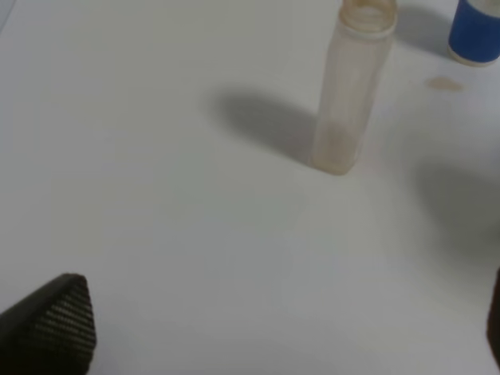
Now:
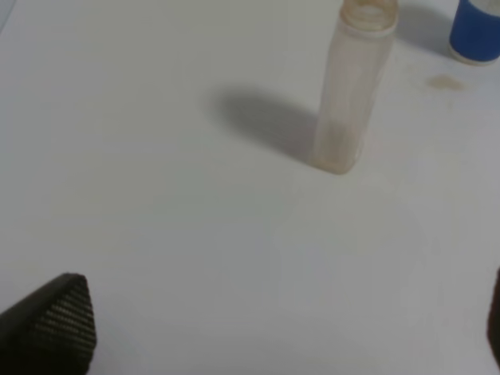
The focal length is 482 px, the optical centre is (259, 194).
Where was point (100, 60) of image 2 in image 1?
[100, 61]
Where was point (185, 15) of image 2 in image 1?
[185, 16]
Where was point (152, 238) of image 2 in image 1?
[152, 239]
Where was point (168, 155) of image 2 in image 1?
[168, 157]
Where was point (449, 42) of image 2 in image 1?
[448, 44]
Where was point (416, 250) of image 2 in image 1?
[415, 251]
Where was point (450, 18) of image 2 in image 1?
[450, 19]
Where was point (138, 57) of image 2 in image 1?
[138, 59]
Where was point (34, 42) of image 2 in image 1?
[35, 44]
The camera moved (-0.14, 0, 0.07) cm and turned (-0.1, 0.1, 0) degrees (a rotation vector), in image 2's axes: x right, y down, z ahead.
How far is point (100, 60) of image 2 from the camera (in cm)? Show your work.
In image 1: (100, 61)
Lens distortion: small
With the camera's turn undone = (100, 61) rotated by (0.1, -0.1, 0) degrees = (99, 60)
Parallax in x = 99 - 100 = -1 px, too small to triangulate
Depth by eye ~ 52.7 cm
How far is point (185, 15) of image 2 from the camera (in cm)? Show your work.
In image 1: (185, 16)
Lens distortion: small
With the camera's turn undone = (185, 16) rotated by (0.1, -0.1, 0) degrees = (184, 15)
Parallax in x = 184 - 185 = -1 px, too small to triangulate
Depth by eye ~ 59.0 cm
